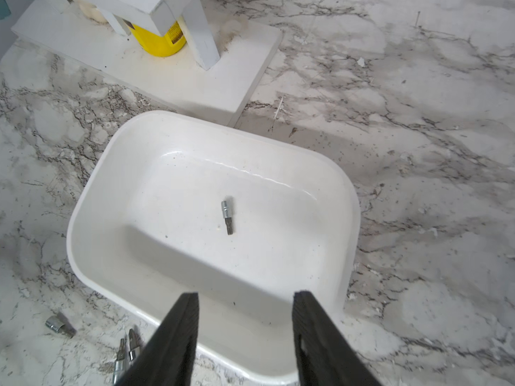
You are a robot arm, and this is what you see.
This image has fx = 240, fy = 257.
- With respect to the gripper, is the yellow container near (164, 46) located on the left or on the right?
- left
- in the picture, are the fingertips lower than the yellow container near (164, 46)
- yes
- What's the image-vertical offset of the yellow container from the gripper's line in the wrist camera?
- up: 8.8 centimetres
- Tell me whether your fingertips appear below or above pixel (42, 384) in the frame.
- above
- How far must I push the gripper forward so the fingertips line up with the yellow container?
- 27.4 centimetres
